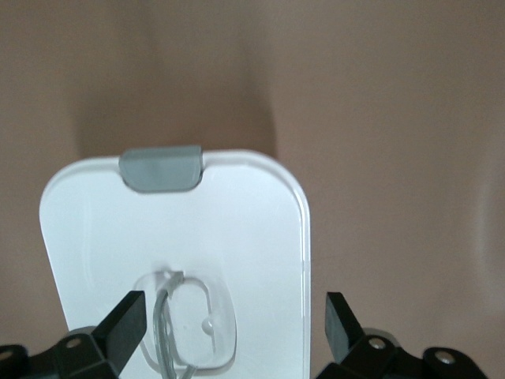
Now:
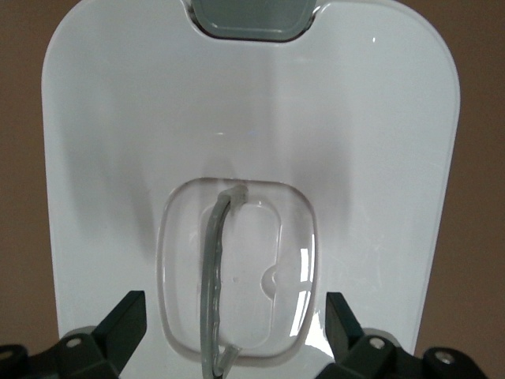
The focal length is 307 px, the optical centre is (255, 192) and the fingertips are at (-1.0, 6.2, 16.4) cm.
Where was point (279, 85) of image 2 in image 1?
[189, 216]
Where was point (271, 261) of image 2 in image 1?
[205, 315]
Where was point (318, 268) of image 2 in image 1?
[235, 316]
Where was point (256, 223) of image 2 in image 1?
[192, 294]
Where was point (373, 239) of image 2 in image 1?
[266, 297]
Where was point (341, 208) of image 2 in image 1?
[242, 282]
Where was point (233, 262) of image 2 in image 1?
[181, 317]
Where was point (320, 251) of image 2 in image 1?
[235, 307]
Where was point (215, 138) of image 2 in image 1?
[155, 250]
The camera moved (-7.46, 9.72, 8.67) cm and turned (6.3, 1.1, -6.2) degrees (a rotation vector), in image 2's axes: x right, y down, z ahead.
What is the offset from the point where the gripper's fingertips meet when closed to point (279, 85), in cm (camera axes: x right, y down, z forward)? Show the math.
Match in image 1: (189, 216)
Lens distortion: small
Corrected for the turn = (189, 216) rotated by (-6.3, -1.1, 6.2) degrees = (178, 243)
Disparity in y = 243 - 85 = 158 px
Pixels from centre = 243 - 192 = 51 px
Depth = (focal length * move down - pixels from centre * move ahead) / disparity = (307 * 9.72 - 51 * 8.67) / 158 = (2984.04 - 442.17) / 158 = 2541.87 / 158 = 16.1 cm
Right of the camera = (x - centre x) * depth / focal length = (279 - 255) * 16.1 / 307 = 1.3 cm
Down from the camera = (y - centre y) * depth / focal length = (85 - 192) * 16.1 / 307 = -5.6 cm
From the fingertips = (right, down, depth) - fingertips = (1.3, -5.6, 16.1) - (-1.0, 6.2, 16.4) = (2.3, -11.8, -0.3) cm
If I closed now, would that point be between the fingertips? no
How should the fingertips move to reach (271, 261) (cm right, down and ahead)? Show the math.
Match in image 1: (205, 315)
Lens distortion: small
Corrected for the turn = (205, 315) rotated by (-6.3, -1.1, 6.2) degrees = (181, 350)
Disparity in x = 181 - 271 = -90 px
Pixels from centre = 181 - 255 = -74 px
Depth = (focal length * move right - pixels from centre * move ahead) / disparity = (307 * (-7.46) - (-74) * 8.67) / (-90) = (-2290.22 - (-641.58)) / (-90) = -1648.64 / (-90) = 18.3 cm
Right of the camera = (x - centre x) * depth / focal length = (271 - 255) * 18.3 / 307 = 1.0 cm
Down from the camera = (y - centre y) * depth / focal length = (261 - 192) * 18.3 / 307 = 4.1 cm
From the fingertips = (right, down, depth) - fingertips = (1.0, 4.1, 18.3) - (-1.0, 6.2, 16.4) = (2.0, -2.1, 1.9) cm
If I closed now, would that point be between the fingertips? no
